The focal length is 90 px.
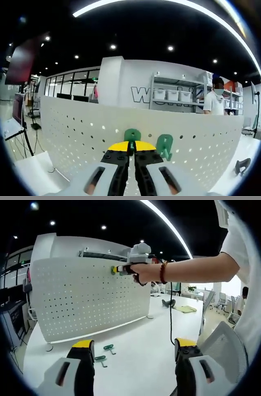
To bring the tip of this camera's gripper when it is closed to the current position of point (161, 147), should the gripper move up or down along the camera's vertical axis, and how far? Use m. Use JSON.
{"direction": "down", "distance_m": 0.018}

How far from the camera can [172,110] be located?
2299 mm

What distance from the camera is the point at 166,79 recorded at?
2001 millimetres

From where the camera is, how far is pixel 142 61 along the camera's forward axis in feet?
8.53

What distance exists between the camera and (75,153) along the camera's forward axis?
15.1cm

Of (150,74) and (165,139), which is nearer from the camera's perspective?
(165,139)

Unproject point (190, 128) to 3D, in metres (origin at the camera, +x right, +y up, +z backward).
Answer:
(0.093, -0.043, -0.109)

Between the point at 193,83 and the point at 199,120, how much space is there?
241.0cm

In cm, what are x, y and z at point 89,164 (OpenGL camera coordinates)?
(-10.0, -14.7, -14.3)

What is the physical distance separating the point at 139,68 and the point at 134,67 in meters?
0.18

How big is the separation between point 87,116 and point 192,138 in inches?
7.40

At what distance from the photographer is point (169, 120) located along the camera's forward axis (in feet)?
0.38

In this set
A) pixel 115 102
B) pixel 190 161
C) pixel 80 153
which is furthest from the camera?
pixel 115 102

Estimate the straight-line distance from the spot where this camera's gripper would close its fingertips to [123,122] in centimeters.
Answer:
3.3

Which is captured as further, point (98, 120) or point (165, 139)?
point (98, 120)

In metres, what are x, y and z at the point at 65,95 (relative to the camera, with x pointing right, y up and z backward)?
(-2.079, 0.163, -2.107)

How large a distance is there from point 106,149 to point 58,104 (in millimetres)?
172

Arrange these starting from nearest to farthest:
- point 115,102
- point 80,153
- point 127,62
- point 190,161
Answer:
point 190,161 < point 80,153 < point 115,102 < point 127,62

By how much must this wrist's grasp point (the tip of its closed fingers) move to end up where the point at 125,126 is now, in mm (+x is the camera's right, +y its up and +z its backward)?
(-21, 16, -1)

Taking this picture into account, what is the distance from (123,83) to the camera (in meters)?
2.65

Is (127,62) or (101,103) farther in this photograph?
(127,62)

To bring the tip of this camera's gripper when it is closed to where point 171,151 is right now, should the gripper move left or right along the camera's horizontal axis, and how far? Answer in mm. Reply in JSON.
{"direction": "right", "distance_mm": 53}

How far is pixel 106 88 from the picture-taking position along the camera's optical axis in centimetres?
246.5

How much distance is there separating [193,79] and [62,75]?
648.3 cm

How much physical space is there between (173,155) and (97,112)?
0.15 m

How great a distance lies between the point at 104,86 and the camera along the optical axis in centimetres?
248.4

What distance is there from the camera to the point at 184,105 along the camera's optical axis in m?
2.23
